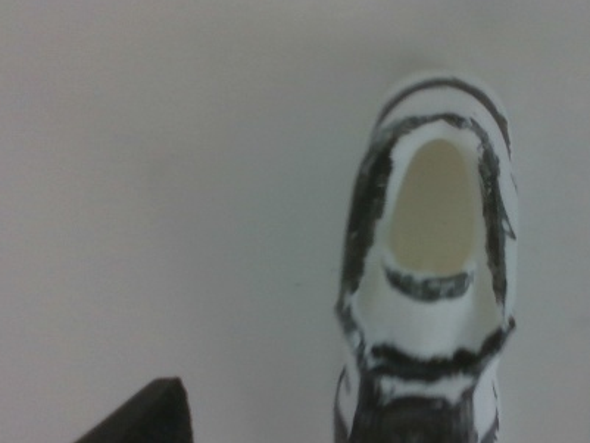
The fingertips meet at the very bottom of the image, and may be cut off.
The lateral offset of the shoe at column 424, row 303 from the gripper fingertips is 0.9 centimetres right.
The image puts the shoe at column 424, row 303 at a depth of 17.9 centimetres.
